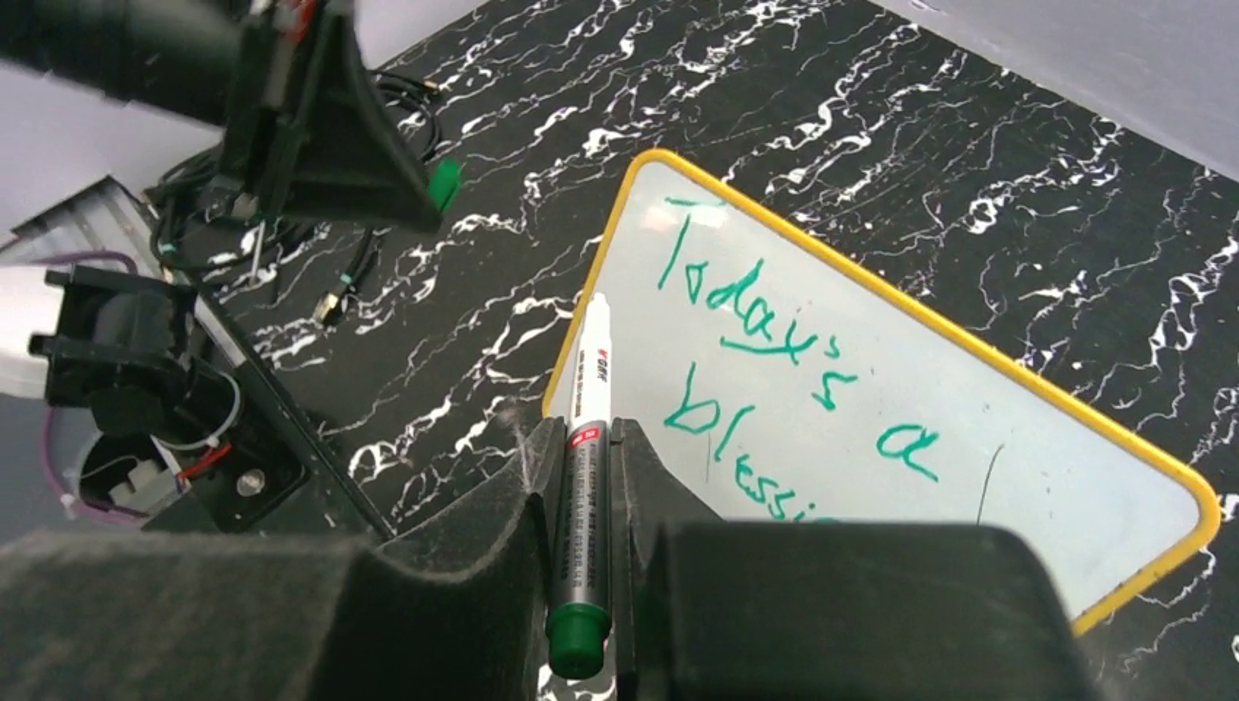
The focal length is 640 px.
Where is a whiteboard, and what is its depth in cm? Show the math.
Pixel: (823, 405)
Edge pixels: (591, 273), (1140, 589)
Size in the image = sqrt((1140 - 591)**2 + (589 - 273)**2) = 633 px
Physical size ~ 29.5 cm
Depth = focal length * physical size / size in the image = 640 * 29.5 / 633 = 29.8 cm
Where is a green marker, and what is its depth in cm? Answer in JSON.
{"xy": [579, 612], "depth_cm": 9.4}
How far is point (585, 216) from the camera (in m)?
0.56
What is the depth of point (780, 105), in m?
0.61
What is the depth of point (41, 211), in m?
0.59
